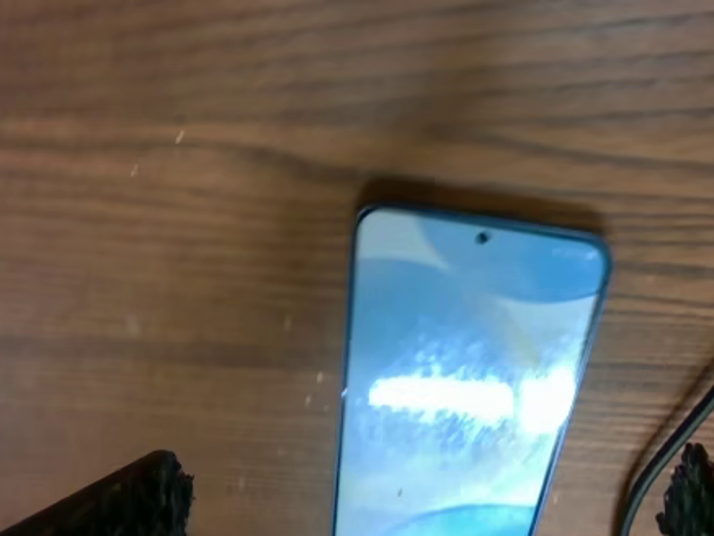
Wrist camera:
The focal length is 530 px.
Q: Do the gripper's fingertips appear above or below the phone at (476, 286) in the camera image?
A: In the camera image, the gripper's fingertips are below the phone at (476, 286).
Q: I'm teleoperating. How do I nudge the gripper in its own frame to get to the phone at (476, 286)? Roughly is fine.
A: It's 0in right, 0in up and 3in forward.
